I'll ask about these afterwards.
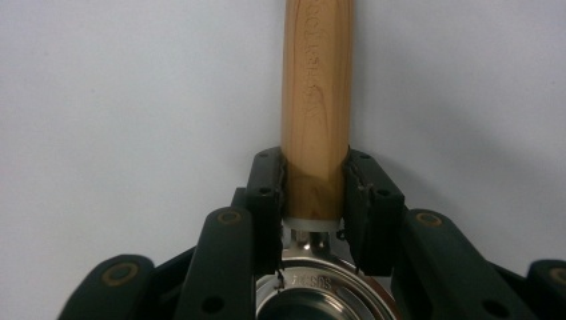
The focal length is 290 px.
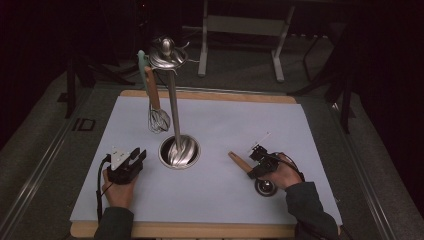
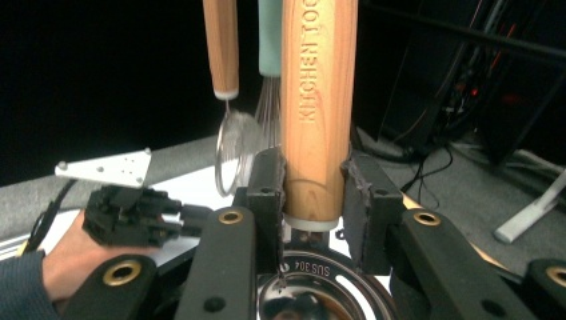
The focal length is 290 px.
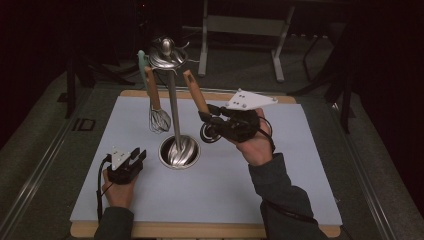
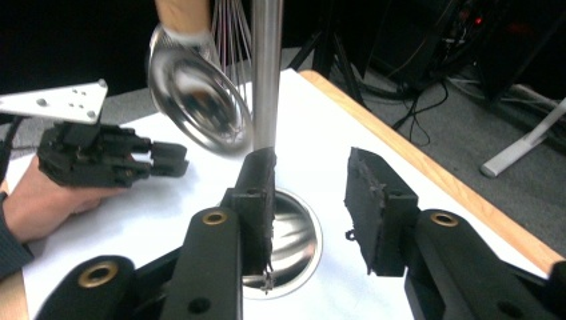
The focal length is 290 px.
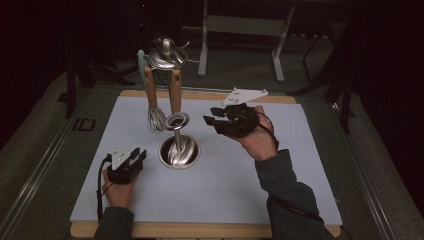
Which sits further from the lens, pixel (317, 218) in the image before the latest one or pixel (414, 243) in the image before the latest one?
Pixel (317, 218) in the image before the latest one.
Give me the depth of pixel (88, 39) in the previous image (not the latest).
45.3 inches.
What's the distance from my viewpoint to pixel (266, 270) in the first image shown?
3.1 inches.
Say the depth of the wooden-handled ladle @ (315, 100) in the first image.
3.4 inches.
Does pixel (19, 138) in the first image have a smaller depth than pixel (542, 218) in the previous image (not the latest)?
Yes.
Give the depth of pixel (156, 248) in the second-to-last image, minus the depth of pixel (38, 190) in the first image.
8.4 inches.
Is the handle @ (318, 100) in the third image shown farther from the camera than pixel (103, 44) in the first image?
No.
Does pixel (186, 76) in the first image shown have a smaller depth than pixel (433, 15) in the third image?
Yes.
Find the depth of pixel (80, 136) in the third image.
49.5 inches.
